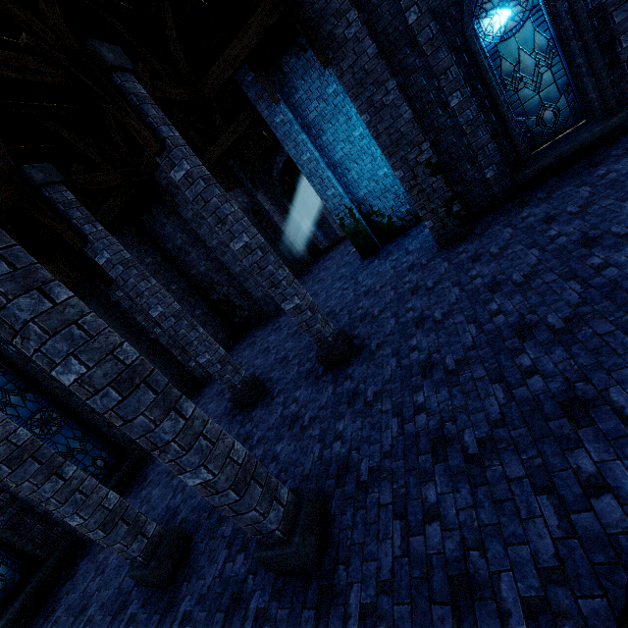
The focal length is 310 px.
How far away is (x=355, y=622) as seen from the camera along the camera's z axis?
3045 millimetres

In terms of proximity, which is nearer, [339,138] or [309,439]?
[309,439]

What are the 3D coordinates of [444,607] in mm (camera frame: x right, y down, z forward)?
(1123, 2539, 2713)

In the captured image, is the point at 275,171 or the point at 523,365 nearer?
the point at 523,365

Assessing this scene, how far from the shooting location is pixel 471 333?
524cm

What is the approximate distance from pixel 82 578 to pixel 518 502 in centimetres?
921

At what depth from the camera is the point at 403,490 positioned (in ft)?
12.5

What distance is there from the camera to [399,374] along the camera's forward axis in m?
5.59

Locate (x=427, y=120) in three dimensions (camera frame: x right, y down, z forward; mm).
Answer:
(2800, -4788, 7758)

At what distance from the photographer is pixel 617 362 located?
3.39 m

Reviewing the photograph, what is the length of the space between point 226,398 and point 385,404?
663cm

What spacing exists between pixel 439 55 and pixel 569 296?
6.19 m

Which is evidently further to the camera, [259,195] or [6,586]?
[259,195]

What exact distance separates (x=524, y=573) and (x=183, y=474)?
10.6 ft

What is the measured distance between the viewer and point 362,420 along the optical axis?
5.26m

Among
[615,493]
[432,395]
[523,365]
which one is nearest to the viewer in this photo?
[615,493]

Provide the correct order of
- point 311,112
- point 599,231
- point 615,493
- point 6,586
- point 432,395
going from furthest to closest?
point 311,112, point 6,586, point 599,231, point 432,395, point 615,493

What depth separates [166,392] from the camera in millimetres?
3270

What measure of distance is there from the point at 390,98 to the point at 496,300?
5287 mm

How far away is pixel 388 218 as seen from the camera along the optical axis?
12.0 m

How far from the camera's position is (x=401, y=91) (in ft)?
24.9

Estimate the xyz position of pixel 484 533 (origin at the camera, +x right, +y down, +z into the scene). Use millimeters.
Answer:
(1599, 2060, 2949)

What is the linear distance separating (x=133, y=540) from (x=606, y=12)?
1302 centimetres
